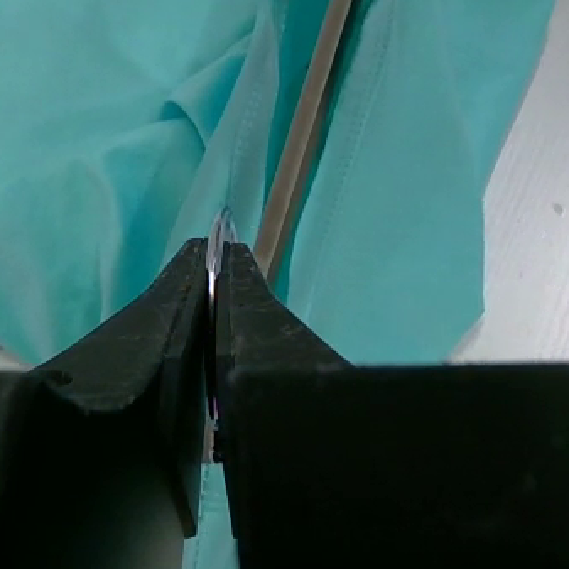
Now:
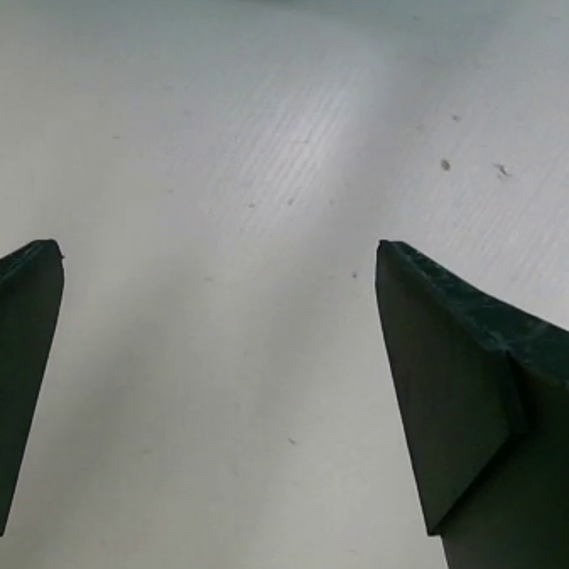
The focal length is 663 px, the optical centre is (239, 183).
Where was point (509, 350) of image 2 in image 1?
on the gripper
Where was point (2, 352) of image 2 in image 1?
on the gripper
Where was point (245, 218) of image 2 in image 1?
hidden
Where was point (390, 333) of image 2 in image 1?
on the gripper
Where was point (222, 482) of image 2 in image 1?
out of view
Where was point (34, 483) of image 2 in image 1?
out of view
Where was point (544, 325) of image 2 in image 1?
on the gripper
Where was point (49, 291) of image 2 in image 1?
on the gripper
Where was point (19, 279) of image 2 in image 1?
on the gripper
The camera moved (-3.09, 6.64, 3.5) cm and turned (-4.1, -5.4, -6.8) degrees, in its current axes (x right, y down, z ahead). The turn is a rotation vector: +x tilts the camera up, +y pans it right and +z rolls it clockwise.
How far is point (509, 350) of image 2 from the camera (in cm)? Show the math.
Match in image 1: it moves with the camera, so can't triangulate
Estimated depth ≈ 8.3 cm
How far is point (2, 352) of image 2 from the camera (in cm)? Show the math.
Match in image 1: it moves with the camera, so can't triangulate
Estimated depth ≈ 11.5 cm
